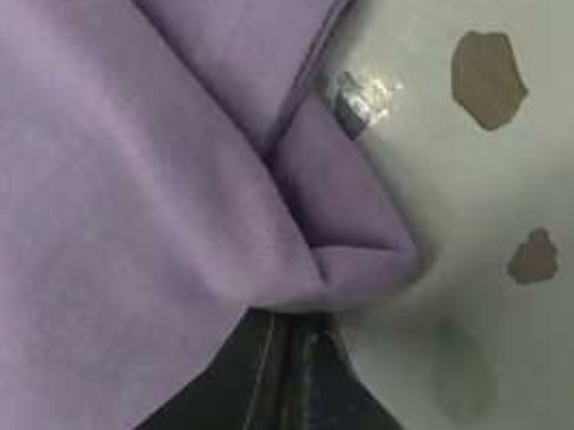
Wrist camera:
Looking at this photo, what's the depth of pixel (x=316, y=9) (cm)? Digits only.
13.5
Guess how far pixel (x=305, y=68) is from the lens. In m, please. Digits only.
0.138
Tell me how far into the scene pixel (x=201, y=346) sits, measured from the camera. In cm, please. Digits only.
14.8
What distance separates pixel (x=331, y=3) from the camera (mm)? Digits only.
134
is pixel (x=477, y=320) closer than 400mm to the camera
Yes.
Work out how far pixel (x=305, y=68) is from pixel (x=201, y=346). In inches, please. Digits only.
2.0
